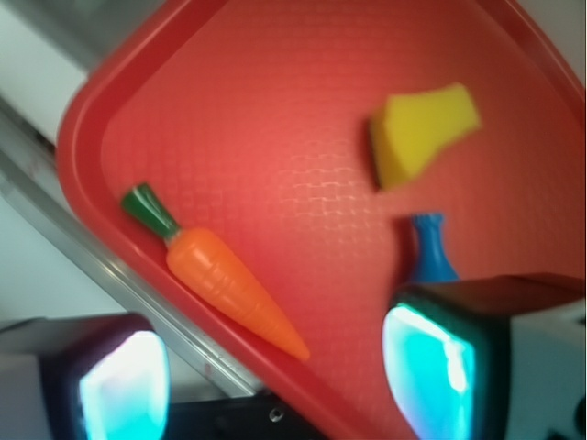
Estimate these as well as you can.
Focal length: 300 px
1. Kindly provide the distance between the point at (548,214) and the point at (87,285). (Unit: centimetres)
28.8 cm
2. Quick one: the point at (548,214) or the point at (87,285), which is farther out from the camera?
the point at (548,214)
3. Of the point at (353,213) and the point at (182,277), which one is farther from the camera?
the point at (353,213)
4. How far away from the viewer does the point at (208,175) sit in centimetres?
16.5 cm
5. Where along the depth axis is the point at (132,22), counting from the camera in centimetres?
16.4 cm
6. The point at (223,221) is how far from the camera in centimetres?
16.6 cm
